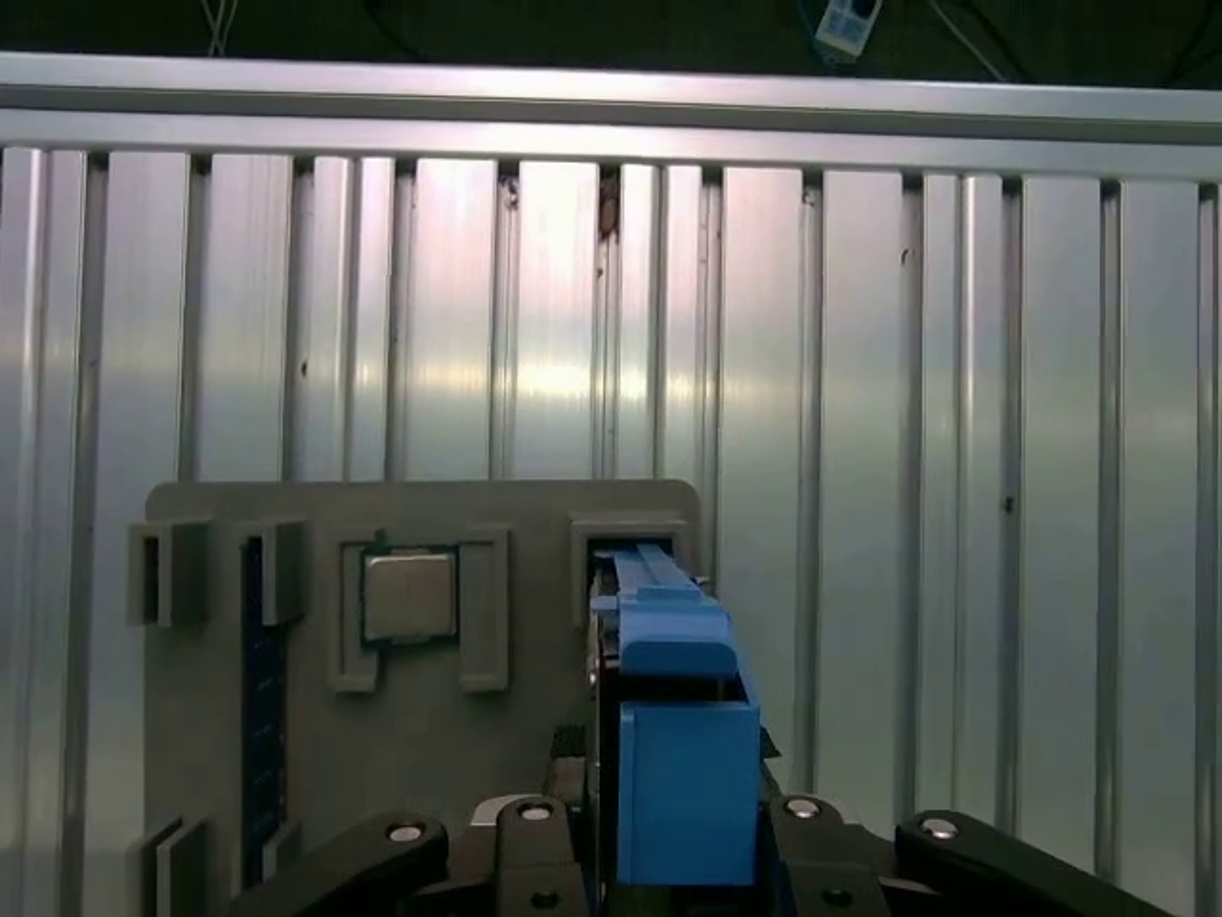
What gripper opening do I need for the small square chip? Maybe 32 mm.
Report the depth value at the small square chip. I'd say 273 mm.
